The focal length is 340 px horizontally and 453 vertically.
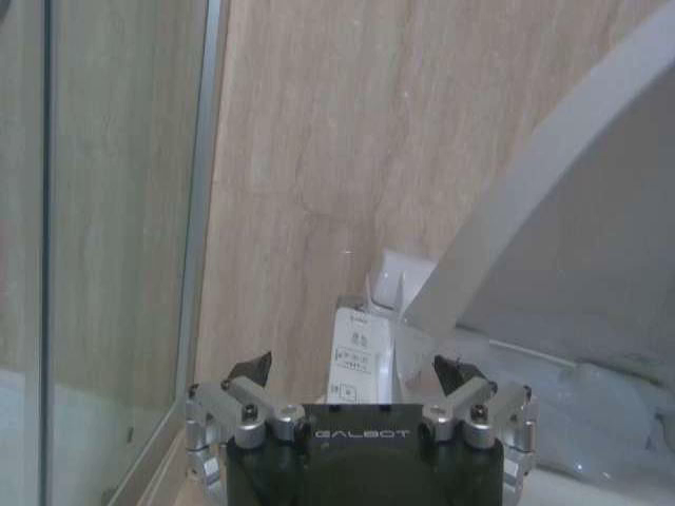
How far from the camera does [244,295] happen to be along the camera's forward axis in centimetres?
77.4

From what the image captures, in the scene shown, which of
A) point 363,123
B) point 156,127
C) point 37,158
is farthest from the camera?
point 363,123

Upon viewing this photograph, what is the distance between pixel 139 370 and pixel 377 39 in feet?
2.190

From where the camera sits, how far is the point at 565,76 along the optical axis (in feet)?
2.252

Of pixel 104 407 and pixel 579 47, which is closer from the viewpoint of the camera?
pixel 104 407

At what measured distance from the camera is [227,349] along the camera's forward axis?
0.793 metres

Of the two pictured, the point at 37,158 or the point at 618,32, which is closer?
the point at 37,158

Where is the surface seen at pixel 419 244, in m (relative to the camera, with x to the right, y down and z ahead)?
(0.176, -0.024, 0.749)

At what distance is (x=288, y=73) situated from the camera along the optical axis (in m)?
0.701

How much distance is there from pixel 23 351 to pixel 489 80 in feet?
2.679

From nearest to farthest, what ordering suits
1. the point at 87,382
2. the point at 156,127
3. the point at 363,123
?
the point at 87,382, the point at 156,127, the point at 363,123

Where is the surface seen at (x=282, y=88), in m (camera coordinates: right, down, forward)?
(-0.118, -0.266, 0.706)

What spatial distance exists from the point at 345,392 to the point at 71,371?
36.9 centimetres

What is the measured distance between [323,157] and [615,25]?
2.019 ft

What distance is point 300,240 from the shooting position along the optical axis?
755mm

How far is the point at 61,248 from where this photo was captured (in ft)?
1.349

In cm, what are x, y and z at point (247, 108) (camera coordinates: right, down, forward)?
(-19.2, -23.7, 71.4)

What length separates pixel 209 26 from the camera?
663mm

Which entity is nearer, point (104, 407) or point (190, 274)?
point (104, 407)

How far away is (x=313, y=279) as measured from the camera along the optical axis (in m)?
0.767

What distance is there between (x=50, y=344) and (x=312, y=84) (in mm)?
541

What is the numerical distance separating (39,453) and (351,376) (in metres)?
0.396

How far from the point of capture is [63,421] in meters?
0.457
